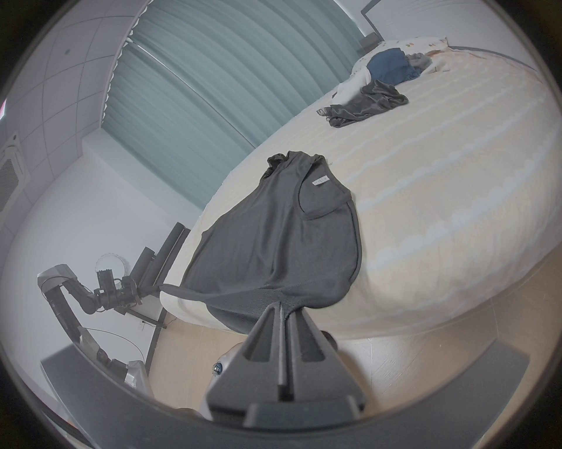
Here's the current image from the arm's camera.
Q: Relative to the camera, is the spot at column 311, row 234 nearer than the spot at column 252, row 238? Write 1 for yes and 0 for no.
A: 1
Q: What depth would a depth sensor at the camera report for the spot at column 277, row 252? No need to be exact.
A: around 223 millimeters
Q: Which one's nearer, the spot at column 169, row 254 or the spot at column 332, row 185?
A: the spot at column 332, row 185
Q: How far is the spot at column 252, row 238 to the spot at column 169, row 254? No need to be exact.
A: around 2367 millimeters
